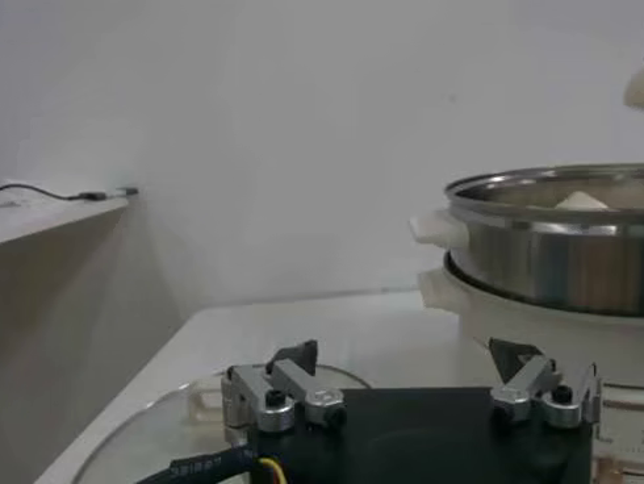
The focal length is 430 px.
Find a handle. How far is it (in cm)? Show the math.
Pixel: (438, 229)
Edges: (410, 229), (467, 229)
Apparent size = 467 - 410 = 57 px
Actual size ≈ 5.1 cm
Distance from the camera = focal length · actual size / apparent size = 430 · 5.1 / 57 = 38.5 cm
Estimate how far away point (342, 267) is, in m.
0.769
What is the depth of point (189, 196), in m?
0.726
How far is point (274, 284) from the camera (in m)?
0.772
